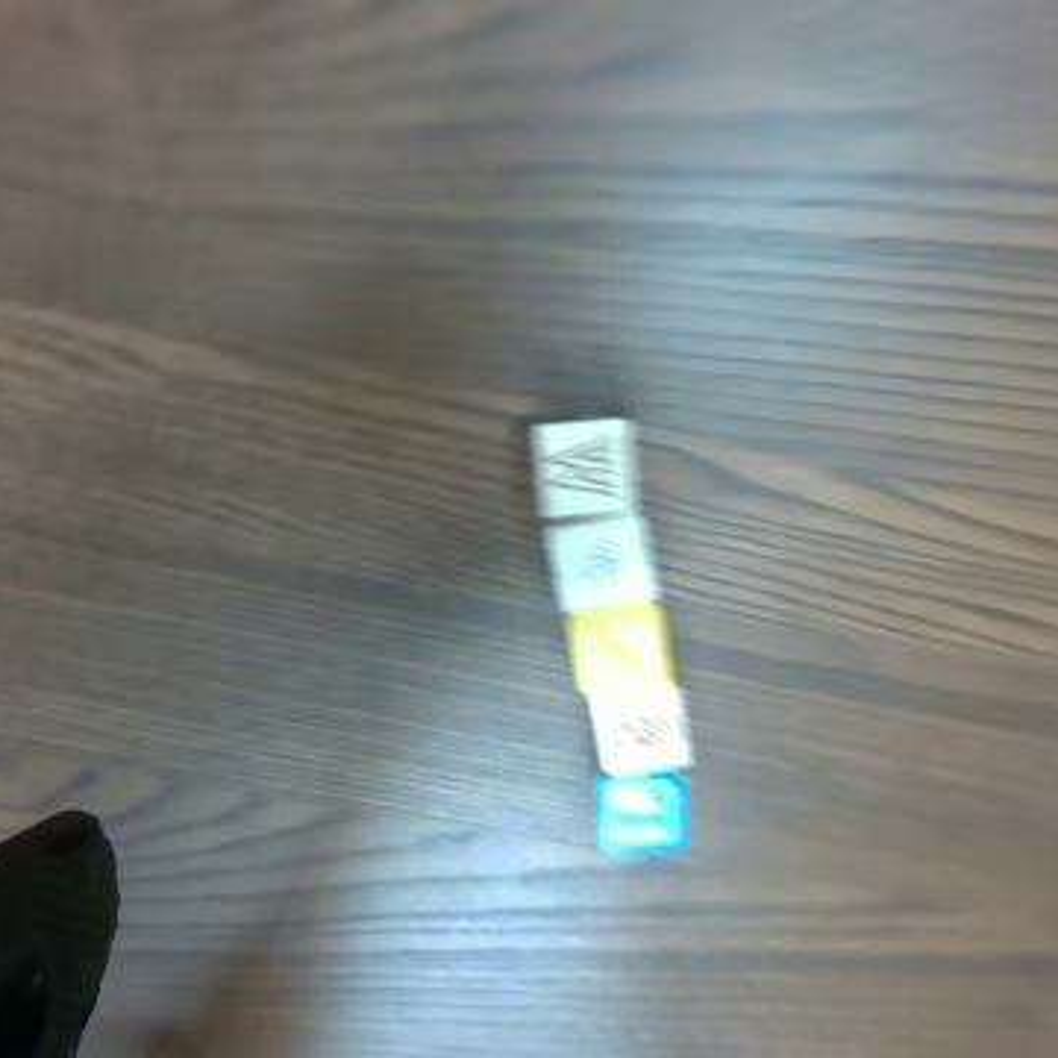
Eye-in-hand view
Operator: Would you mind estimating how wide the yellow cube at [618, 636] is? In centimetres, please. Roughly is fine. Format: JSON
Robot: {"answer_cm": 3}
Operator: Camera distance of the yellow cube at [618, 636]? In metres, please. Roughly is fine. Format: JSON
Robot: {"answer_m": 0.31}
